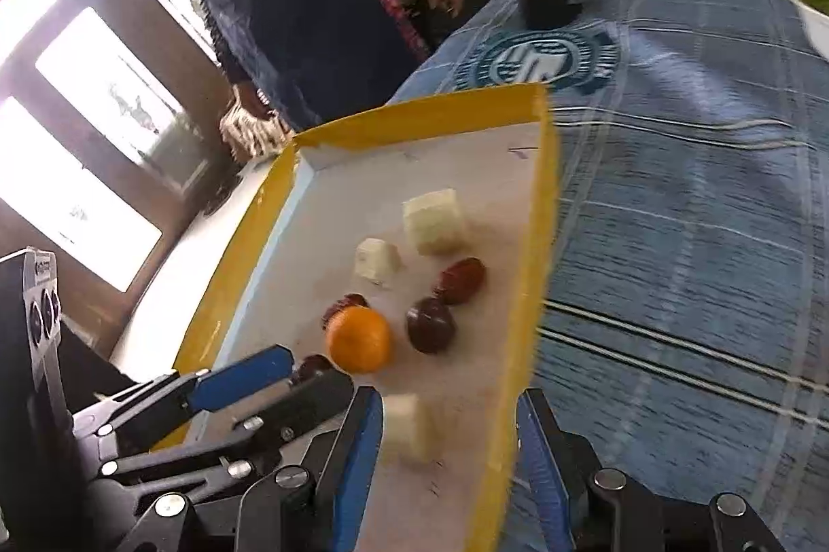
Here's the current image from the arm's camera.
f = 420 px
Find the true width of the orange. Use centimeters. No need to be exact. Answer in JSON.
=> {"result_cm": 4}
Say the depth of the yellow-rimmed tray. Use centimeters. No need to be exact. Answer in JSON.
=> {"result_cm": 20}
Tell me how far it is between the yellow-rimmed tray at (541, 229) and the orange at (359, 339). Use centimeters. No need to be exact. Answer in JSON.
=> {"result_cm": 11}
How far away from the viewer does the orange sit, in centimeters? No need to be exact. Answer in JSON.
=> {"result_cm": 21}
